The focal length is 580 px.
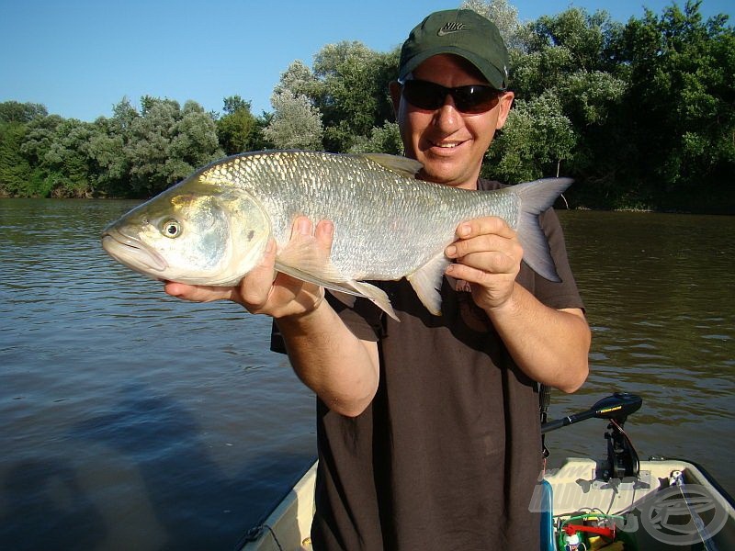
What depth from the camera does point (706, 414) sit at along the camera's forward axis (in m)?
5.96

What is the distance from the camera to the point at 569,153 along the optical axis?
3073 centimetres

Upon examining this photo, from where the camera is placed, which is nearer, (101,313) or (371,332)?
(371,332)

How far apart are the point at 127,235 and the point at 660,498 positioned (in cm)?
335

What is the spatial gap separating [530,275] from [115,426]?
5457mm

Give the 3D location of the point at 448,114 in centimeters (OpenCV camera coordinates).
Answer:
(30, -60, 214)

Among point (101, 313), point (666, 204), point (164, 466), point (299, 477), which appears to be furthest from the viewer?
point (666, 204)

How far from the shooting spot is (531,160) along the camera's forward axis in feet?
98.3

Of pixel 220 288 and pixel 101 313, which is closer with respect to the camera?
pixel 220 288

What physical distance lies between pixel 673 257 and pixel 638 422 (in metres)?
11.6

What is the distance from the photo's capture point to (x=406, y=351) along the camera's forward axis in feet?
6.40

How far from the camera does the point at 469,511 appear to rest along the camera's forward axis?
75.2 inches

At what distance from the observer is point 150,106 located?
43938 mm

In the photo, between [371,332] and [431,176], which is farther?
[431,176]

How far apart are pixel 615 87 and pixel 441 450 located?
32078mm

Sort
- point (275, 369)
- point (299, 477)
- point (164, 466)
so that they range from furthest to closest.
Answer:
point (275, 369), point (164, 466), point (299, 477)

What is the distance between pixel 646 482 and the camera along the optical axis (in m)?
3.44

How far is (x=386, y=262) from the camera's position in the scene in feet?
6.63

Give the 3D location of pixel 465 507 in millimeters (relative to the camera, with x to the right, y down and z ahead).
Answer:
(325, 770, 1911)

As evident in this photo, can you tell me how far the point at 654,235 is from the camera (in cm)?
2070

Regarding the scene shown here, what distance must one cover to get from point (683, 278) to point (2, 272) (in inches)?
635

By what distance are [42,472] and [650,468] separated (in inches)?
201

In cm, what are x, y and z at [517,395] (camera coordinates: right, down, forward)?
(51, 41, 195)
